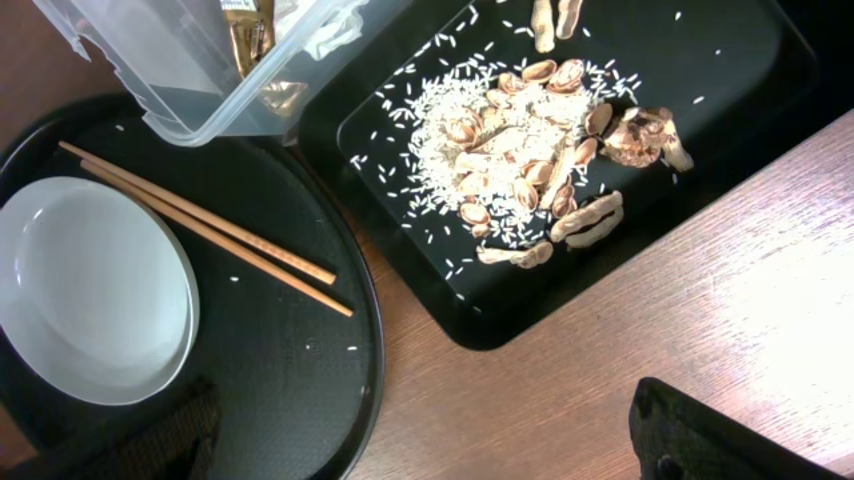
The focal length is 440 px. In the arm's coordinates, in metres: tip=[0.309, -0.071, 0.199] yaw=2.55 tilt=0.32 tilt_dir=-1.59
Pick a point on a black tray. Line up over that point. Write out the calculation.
Black tray: at (757, 82)
Going straight down, the gripper lands at: (478, 244)
Offset right in the picture ~ 0.157 m
Offset up in the picture ~ 0.102 m
Picture right, in the arm's axes = (cos(yaw), sin(yaw)) = (cos(2.55), sin(2.55)) = (-0.830, 0.558)
Picture up, in the arm's axes = (-sin(yaw), cos(yaw)) = (-0.558, -0.830)
Move = offset right * picture right + offset up * picture up = 0.157 * (-0.830, 0.558) + 0.102 * (-0.558, -0.830) = (-0.187, 0.003) m
New position = tip + move = (0.309, -0.071) + (-0.187, 0.003) = (0.122, -0.068) m
Distance to move = sqrt((-0.187)**2 + 0.003**2) = 0.187 m
Lined up before the move (within 0.02 m)? 0.187 >= 0.02, so no
